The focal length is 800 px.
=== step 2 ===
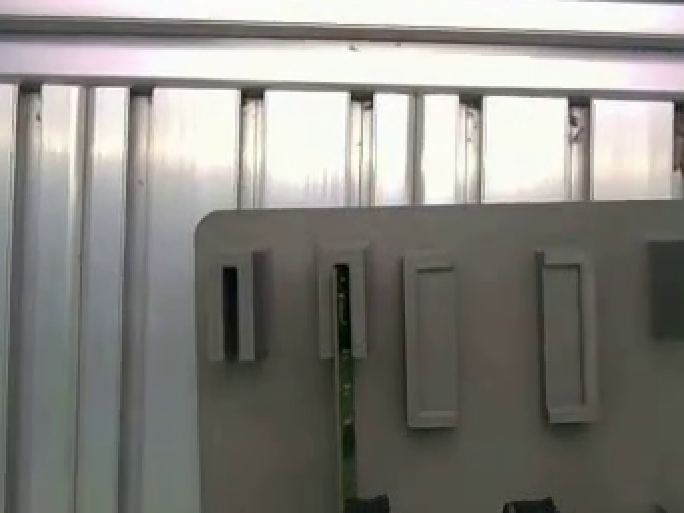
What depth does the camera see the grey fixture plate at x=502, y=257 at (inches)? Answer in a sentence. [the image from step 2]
I'd say 10.9 in.
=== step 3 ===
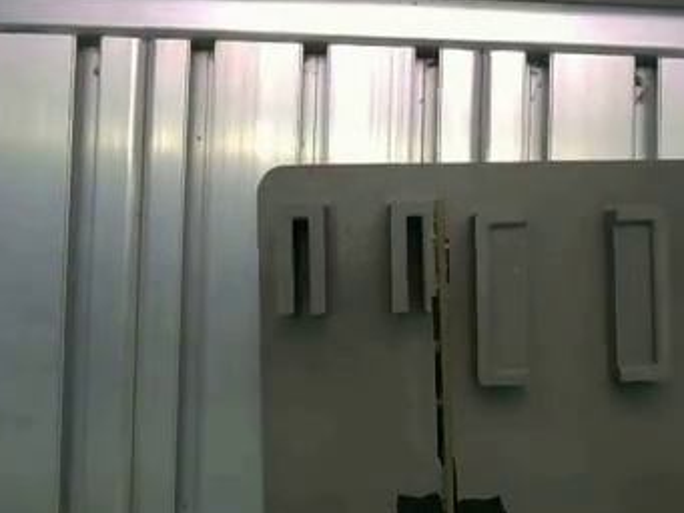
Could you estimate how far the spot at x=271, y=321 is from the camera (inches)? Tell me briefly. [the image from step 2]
Maybe 11.1 in.
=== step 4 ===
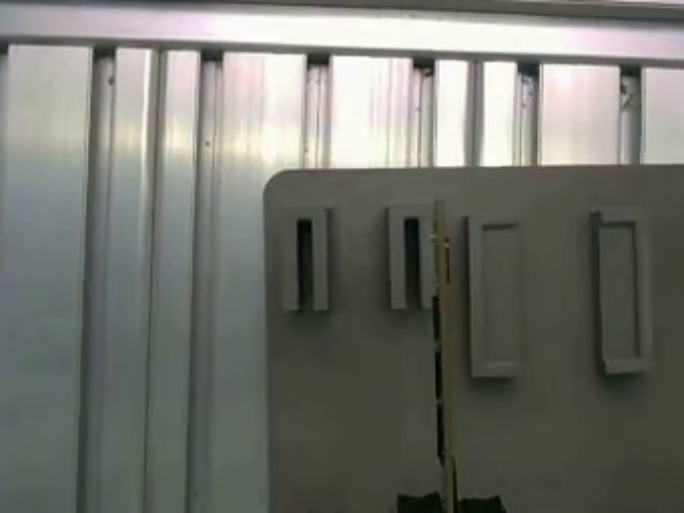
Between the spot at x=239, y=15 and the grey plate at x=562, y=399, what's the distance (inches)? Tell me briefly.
Roughly 7.4 in.
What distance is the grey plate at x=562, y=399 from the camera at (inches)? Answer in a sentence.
The depth is 11.3 in.
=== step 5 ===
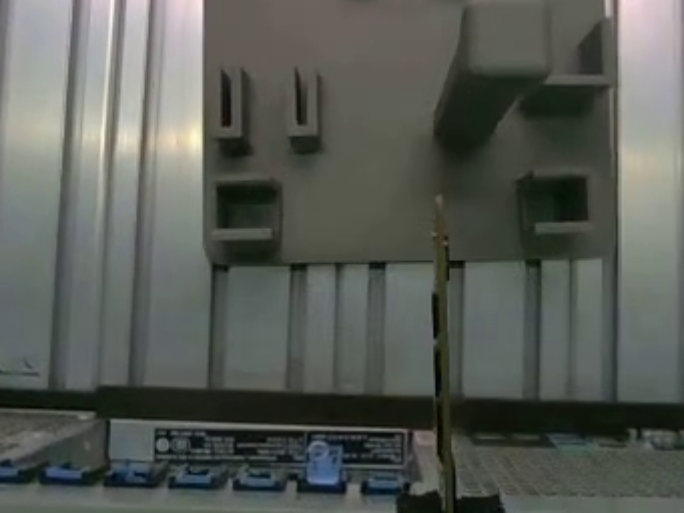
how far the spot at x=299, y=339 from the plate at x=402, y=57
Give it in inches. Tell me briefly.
~6.0 in
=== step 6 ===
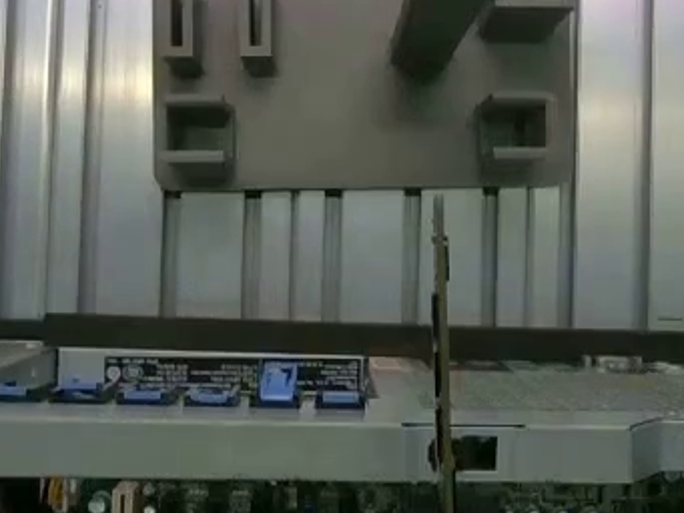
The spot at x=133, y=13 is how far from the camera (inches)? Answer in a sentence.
That's 15.6 in.
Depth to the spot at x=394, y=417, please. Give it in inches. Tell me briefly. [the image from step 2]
Depth: 11.0 in.
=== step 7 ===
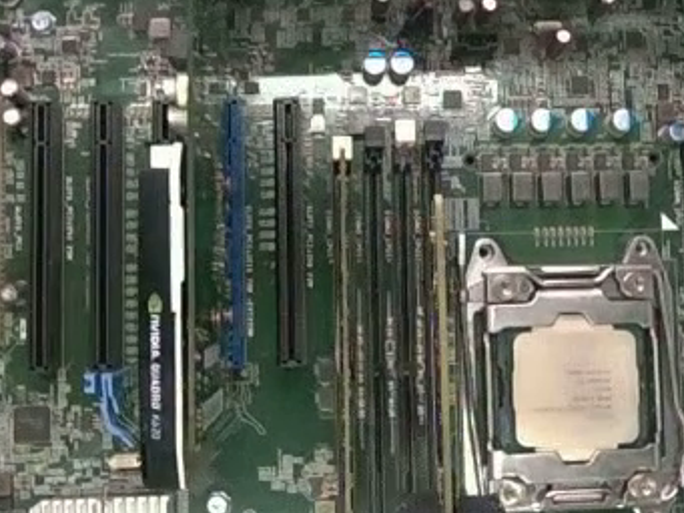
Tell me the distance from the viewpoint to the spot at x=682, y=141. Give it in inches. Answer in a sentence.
It's about 10.7 in away.
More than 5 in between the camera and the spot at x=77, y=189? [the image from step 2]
yep
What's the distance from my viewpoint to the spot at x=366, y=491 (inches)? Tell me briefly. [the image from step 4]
About 11.4 in from the camera.
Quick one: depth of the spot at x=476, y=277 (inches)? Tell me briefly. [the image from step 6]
Looks like 15.6 in.
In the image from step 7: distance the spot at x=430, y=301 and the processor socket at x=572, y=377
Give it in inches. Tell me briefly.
Best guess: 2.1 in.
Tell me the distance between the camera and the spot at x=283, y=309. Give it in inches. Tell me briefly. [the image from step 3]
Close to 10.0 in.
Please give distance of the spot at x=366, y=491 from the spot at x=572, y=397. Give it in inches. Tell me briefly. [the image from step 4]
Estimated: 3.3 in.
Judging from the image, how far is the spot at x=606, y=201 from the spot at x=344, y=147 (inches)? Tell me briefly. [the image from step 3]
Best guess: 3.7 in.
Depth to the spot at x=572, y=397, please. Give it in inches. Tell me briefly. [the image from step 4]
Looks like 11.3 in.
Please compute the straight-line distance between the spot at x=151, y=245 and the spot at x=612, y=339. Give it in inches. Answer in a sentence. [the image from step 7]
I get 6.1 in.
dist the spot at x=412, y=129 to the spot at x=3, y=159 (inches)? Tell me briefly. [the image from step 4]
approx 6.1 in
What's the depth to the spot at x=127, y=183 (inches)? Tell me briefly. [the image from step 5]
16.3 in or so.
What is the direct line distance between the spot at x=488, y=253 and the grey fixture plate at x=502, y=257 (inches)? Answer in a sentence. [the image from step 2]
It's about 0.2 in.
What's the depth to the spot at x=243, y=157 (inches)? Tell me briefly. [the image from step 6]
15.4 in from the camera.
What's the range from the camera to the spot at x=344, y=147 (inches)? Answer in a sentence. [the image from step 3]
The camera is 11.1 in from the spot at x=344, y=147.
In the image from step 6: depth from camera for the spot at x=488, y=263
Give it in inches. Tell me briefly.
Around 15.6 in.
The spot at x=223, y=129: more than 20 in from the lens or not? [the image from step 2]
nope
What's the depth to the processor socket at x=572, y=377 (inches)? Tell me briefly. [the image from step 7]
Maybe 10.4 in.
